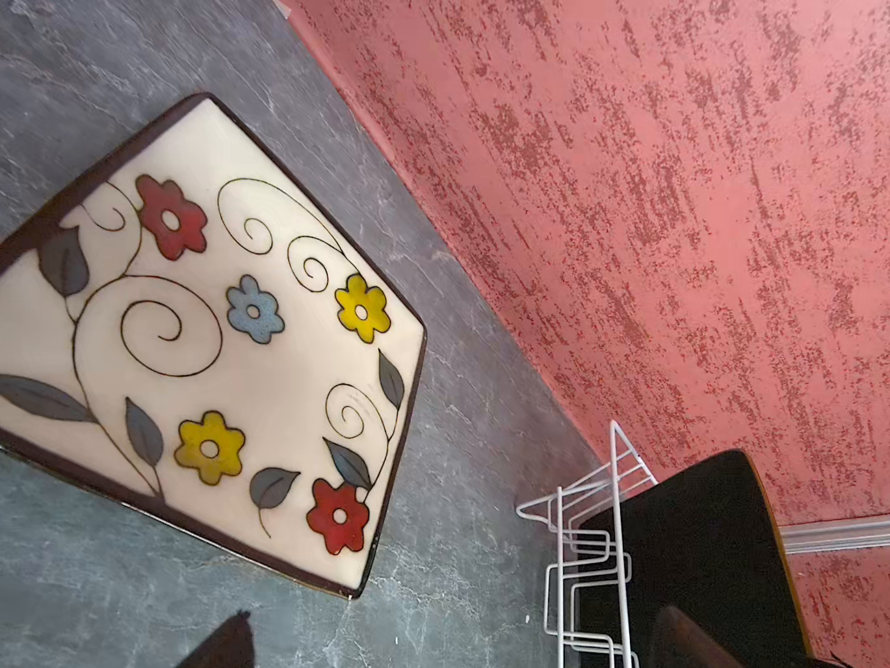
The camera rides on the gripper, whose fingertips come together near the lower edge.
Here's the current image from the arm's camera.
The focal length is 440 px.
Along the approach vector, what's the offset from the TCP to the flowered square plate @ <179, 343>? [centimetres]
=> I'd say 14.6 centimetres.
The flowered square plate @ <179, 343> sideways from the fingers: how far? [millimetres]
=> Approximately 135 millimetres left.
